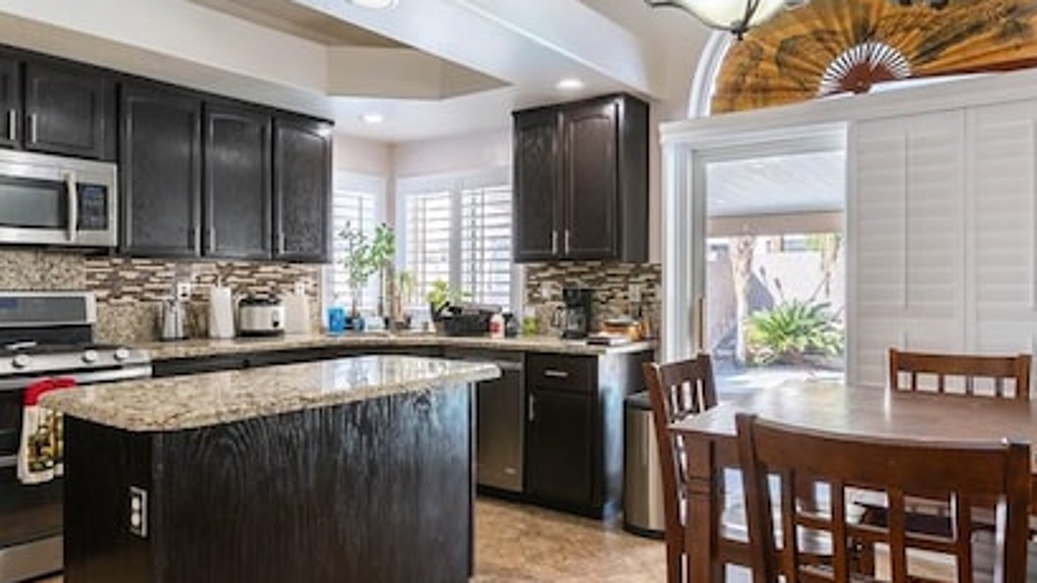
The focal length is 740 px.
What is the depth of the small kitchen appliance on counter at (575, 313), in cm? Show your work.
Edge pixels: (577, 286), (576, 339)
True size ≈ 32.9 cm
Size in pixels = √((577 − 576)² + (339 − 286)²) = 53 px
Distance = focal length × true size ÷ size in pixels = 740 × 32.9 ÷ 53 = 459.4 cm
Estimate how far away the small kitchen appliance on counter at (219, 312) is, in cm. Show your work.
Edge pixels: (221, 284), (221, 339)
True size ≈ 32.6 cm
Size in pixels = 339 − 284 = 55 px
Distance = focal length × true size ÷ size in pixels = 740 × 32.6 ÷ 55 = 438.6 cm
